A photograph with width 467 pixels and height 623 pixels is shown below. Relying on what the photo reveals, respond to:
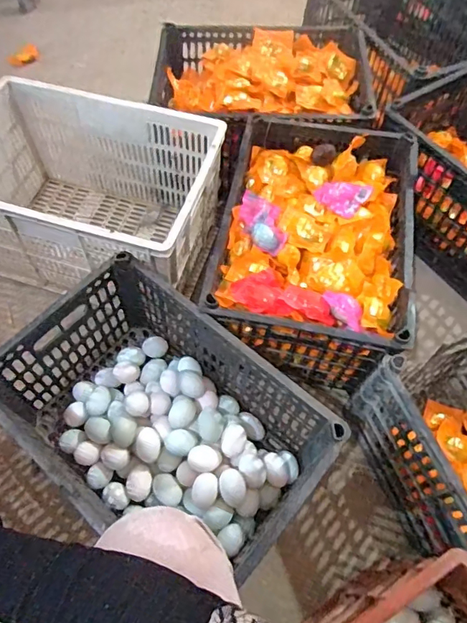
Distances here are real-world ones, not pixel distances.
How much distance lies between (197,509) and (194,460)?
0.233 feet

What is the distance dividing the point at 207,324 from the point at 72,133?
58.6 cm

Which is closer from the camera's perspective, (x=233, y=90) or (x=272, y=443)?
(x=272, y=443)

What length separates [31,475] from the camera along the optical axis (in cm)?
75.9

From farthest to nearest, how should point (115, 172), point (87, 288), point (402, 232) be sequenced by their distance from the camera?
1. point (115, 172)
2. point (402, 232)
3. point (87, 288)

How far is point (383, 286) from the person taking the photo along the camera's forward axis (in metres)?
0.770

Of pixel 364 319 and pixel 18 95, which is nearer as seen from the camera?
pixel 364 319

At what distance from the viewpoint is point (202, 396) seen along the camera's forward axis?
75.9 cm

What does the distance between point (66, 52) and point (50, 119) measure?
0.511 meters

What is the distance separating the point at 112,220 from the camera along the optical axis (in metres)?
1.041

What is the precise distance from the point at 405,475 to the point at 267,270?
1.242ft

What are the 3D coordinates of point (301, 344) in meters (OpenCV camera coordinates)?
(0.109, 0.054, 0.750)

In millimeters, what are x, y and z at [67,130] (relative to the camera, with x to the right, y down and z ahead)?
(-358, -386, 963)

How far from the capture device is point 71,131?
96.4 cm

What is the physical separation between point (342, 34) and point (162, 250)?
2.305 ft

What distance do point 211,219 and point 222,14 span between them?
956 millimetres

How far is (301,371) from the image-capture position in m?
0.828

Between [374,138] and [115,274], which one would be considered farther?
[374,138]

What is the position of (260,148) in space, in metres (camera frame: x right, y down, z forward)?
(0.049, -0.315, 0.902)

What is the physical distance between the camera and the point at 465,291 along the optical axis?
0.987 metres

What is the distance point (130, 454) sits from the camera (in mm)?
720

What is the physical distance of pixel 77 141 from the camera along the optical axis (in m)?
0.990

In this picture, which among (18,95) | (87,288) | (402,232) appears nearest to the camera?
(87,288)
